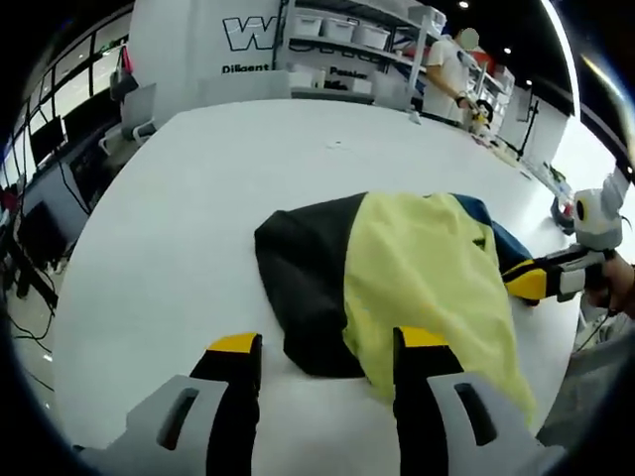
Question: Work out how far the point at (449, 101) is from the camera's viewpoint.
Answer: Roughly 1042 mm.

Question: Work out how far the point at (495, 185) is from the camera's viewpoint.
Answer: Roughly 442 mm.

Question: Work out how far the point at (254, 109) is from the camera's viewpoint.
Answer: Roughly 602 mm.

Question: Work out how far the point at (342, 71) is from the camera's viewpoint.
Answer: Roughly 2053 mm.

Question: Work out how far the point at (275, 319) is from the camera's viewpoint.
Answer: Roughly 146 mm.

